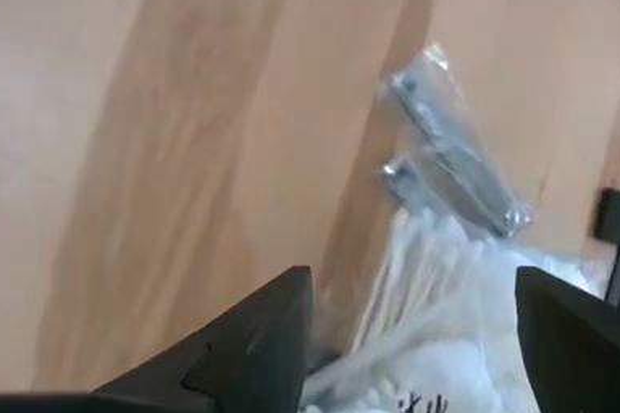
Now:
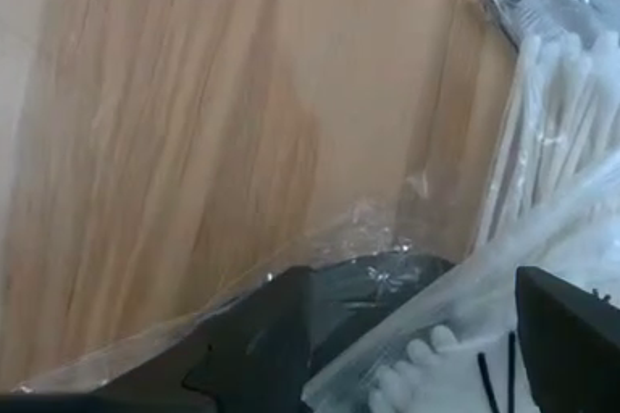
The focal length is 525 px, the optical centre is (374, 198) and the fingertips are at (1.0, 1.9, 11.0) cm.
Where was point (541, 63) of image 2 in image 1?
[406, 231]
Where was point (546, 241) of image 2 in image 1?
[399, 349]
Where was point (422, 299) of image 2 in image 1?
[313, 381]
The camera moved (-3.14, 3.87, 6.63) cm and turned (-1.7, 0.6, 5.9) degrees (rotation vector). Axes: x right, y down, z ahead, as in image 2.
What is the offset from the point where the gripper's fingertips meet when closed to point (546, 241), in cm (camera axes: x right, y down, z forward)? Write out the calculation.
Match in image 1: (399, 349)
Lens distortion: small
With the camera's turn undone = (399, 349) rotated by (1.7, -0.6, -5.9) degrees = (408, 329)
Disparity in x = 408 - 546 = -138 px
Pixels from centre = 408 - 374 = 34 px
Depth = (focal length * move right - pixels from centre * move ahead) / disparity = (525 * (-3.14) - 34 * 6.63) / (-138) = (-1648.5 - 225.42) / (-138) = -1873.92 / (-138) = 13.6 cm
Right of the camera = (x - centre x) * depth / focal length = (546 - 374) * 13.6 / 525 = 4.5 cm
Down from the camera = (y - centre y) * depth / focal length = (241 - 198) * 13.6 / 525 = 1.1 cm
Offset = (right, down, depth) - fingertips = (4.5, 1.1, 13.6) - (1.0, 1.9, 11.0) = (3.5, -0.8, 2.6) cm
If I closed now, would that point be between the fingertips? no
